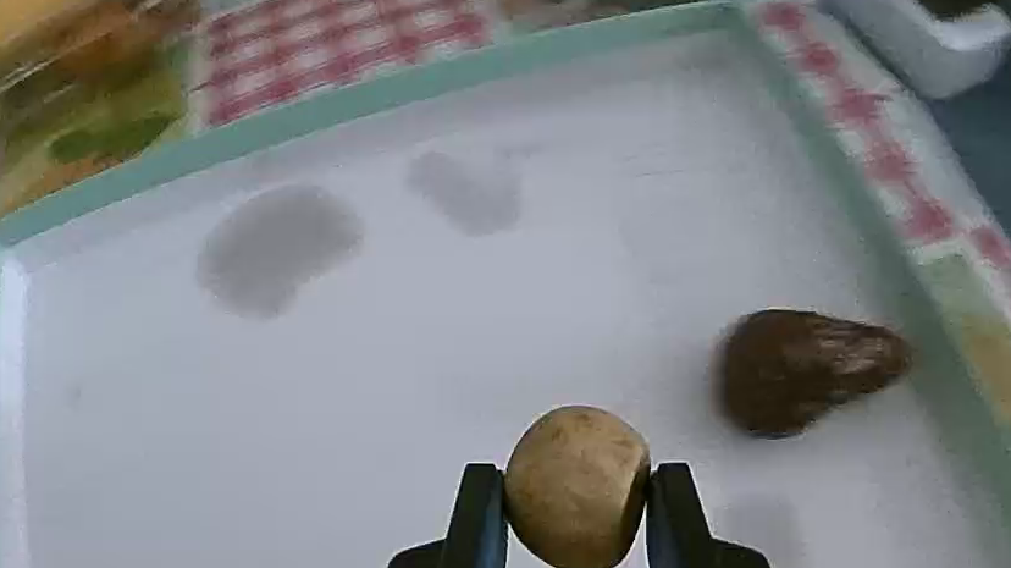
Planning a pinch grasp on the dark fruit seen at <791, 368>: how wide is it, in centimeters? 2.8 cm
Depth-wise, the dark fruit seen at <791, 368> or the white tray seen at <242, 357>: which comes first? The dark fruit
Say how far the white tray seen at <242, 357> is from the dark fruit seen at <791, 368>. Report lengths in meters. 0.161 m
